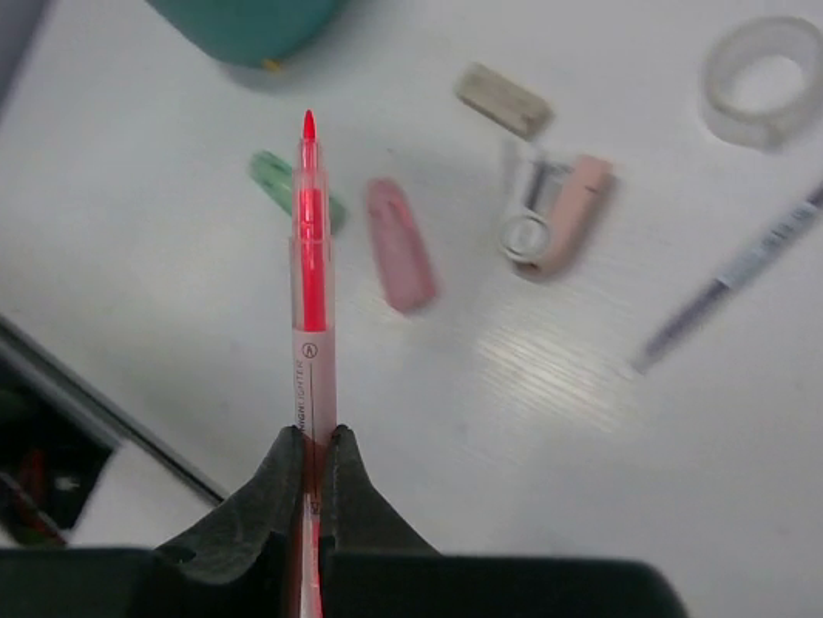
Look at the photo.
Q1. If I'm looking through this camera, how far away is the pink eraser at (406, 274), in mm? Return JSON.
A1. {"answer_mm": 346}

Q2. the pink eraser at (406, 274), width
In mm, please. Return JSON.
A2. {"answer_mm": 29}

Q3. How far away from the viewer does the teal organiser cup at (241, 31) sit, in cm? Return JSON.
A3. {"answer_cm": 38}

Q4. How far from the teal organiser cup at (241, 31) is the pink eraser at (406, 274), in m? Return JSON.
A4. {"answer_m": 0.19}

